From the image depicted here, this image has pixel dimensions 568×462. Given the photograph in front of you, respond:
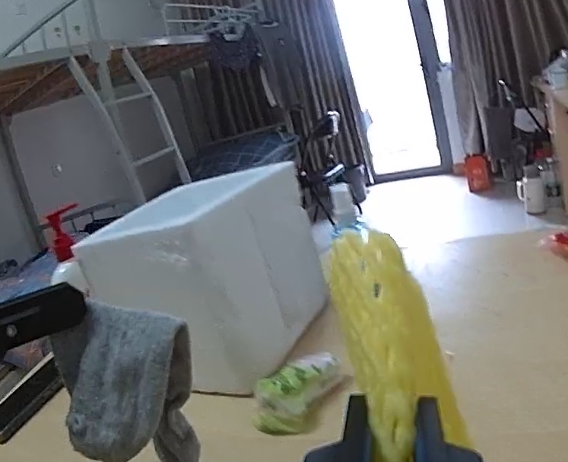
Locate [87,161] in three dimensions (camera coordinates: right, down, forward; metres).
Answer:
(-1.405, -0.510, 3.084)

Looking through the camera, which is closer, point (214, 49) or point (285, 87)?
point (214, 49)

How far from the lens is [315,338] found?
452mm

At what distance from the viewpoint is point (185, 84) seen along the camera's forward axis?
13.585 ft

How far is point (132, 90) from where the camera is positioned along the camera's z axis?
11.734 feet

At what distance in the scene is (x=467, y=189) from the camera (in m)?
3.18

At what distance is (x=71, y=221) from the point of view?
2.46 meters

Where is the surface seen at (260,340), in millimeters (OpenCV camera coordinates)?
(-22, 94, 398)

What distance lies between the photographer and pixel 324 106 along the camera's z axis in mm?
3808

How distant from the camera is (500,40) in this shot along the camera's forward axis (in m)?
3.03

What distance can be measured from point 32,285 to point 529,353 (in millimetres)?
1600

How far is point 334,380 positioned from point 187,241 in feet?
0.52

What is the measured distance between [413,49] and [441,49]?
231 millimetres

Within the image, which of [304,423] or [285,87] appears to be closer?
[304,423]

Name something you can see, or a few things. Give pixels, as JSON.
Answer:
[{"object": "yellow foam net sleeve", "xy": [391, 350]}]

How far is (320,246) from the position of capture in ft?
9.54

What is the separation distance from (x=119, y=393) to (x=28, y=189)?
2.89m

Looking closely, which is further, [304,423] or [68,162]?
[68,162]
